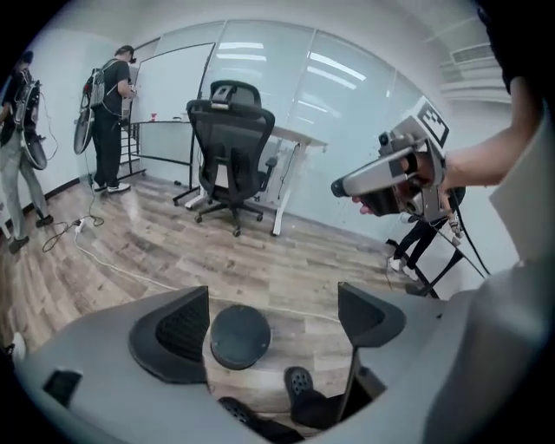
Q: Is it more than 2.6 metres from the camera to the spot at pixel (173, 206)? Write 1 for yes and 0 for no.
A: 0
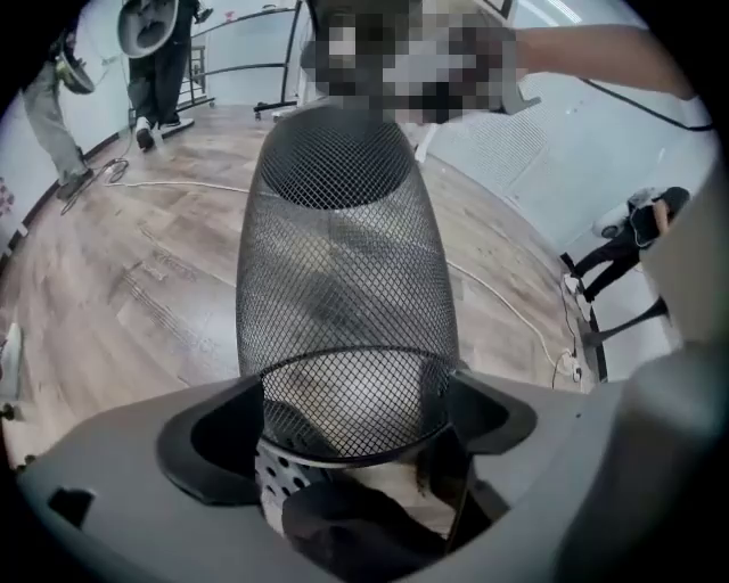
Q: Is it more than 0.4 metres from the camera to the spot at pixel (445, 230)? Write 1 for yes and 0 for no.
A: 1
